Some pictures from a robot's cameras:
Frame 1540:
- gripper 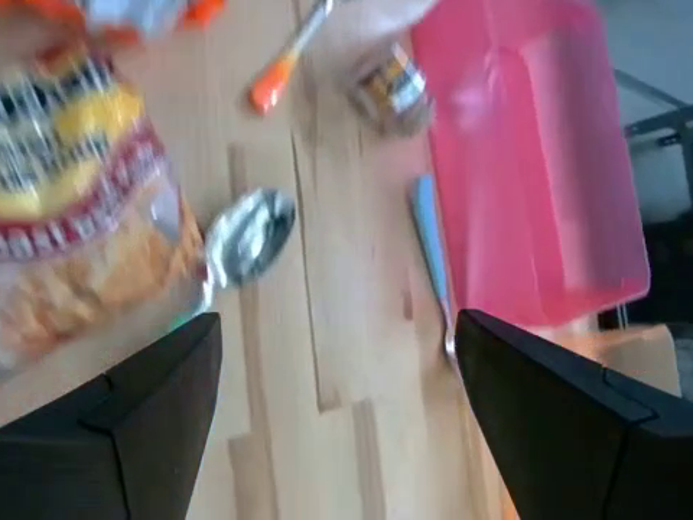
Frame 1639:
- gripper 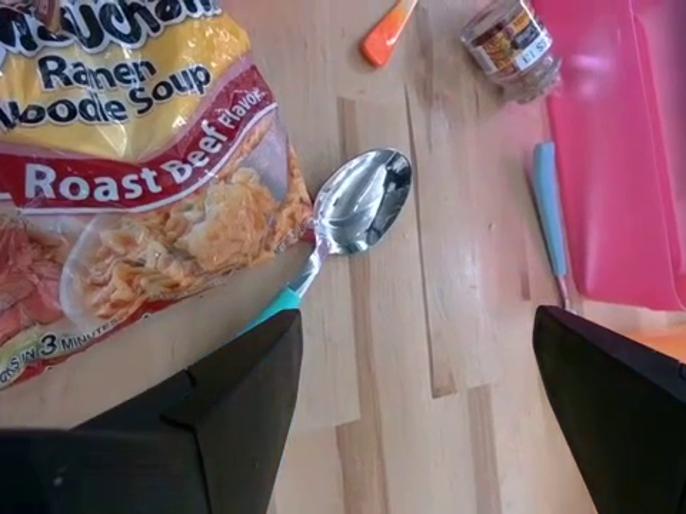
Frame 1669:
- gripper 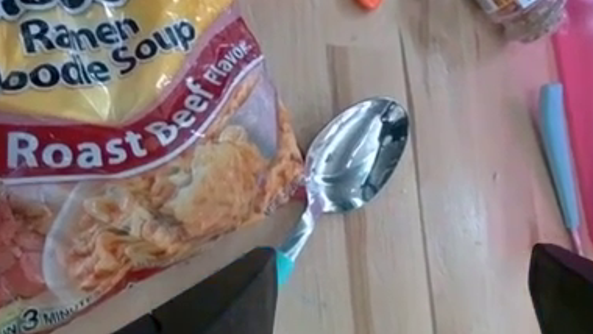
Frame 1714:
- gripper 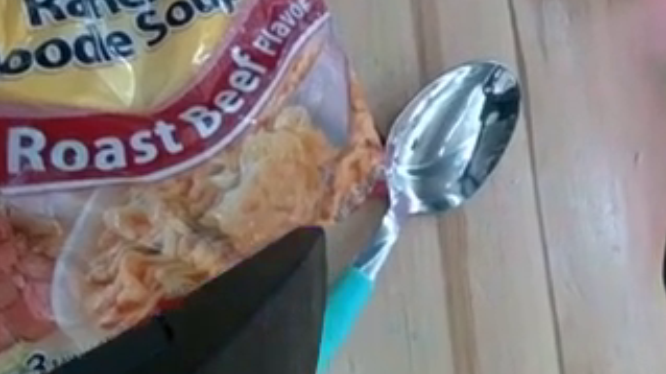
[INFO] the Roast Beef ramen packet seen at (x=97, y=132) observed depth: 15.1 centimeters.
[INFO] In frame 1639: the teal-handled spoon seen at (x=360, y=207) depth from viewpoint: 21.2 centimeters.
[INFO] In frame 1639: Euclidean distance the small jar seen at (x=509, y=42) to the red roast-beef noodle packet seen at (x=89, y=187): 22.4 centimeters.
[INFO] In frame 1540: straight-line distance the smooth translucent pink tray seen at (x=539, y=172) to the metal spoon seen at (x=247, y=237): 33.3 centimeters.
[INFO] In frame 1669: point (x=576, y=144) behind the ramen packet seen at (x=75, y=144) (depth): 15.9 centimeters.
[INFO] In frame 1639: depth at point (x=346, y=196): 21.0 centimeters.
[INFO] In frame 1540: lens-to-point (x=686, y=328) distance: 250.3 centimeters.
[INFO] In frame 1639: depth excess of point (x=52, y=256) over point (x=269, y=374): 4.9 centimeters.
